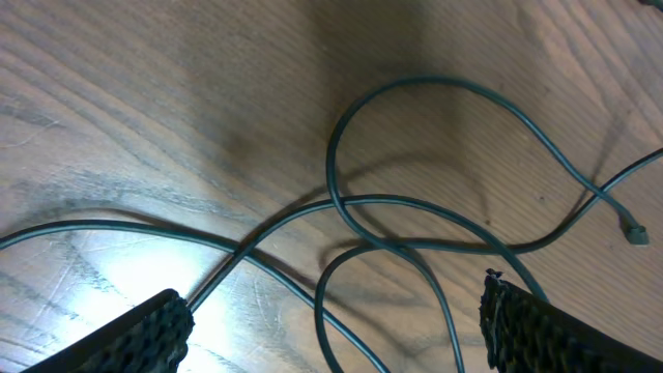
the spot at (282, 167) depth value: 0.178 meters.
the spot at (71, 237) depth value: 0.154 meters.
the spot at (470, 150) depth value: 0.209 meters.
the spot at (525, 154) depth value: 0.222 meters.
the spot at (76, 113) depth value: 0.149 meters.
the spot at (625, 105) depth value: 0.243 meters.
